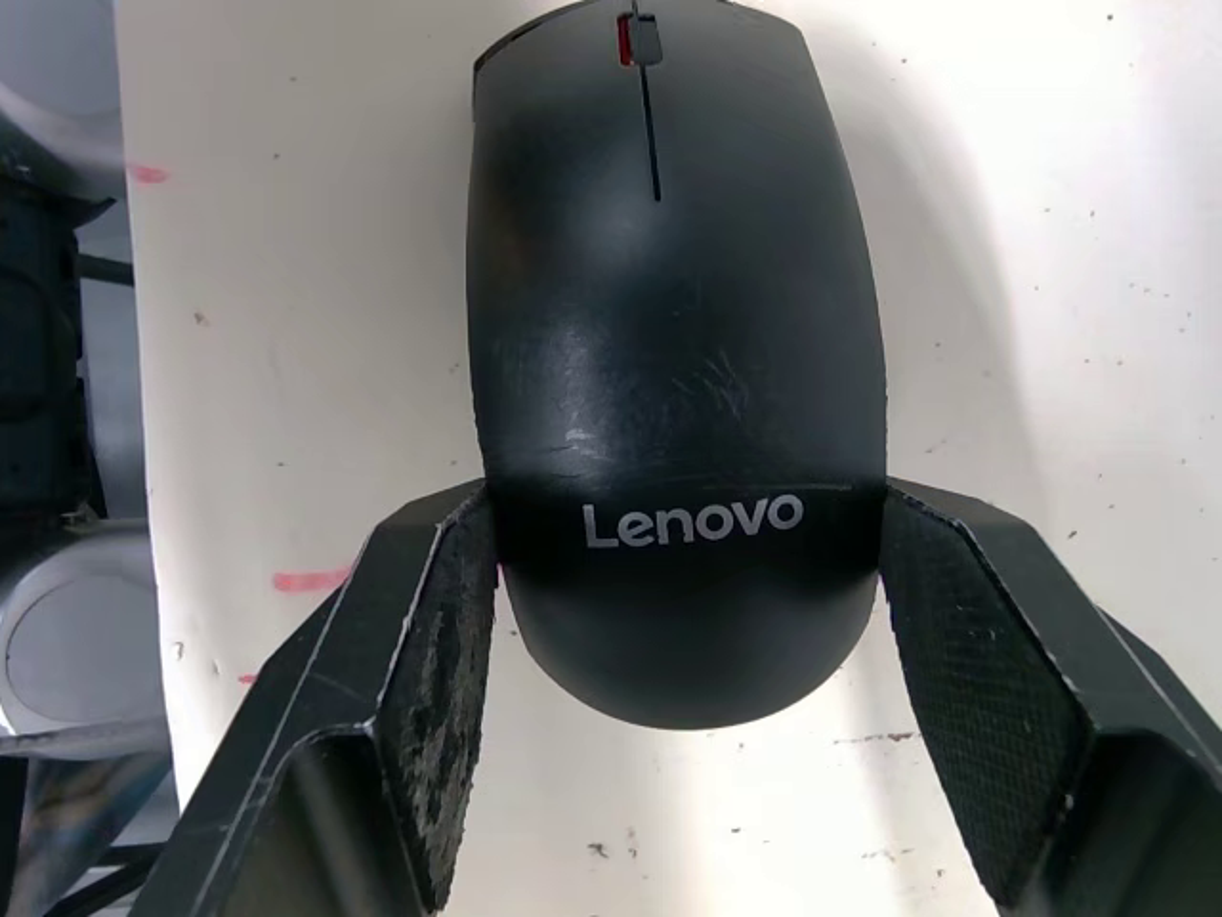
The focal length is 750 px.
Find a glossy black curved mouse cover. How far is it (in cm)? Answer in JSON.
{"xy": [680, 386], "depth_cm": 8.7}
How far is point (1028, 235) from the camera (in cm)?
13.6
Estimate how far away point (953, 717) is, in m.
0.074
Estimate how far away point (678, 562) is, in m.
0.085
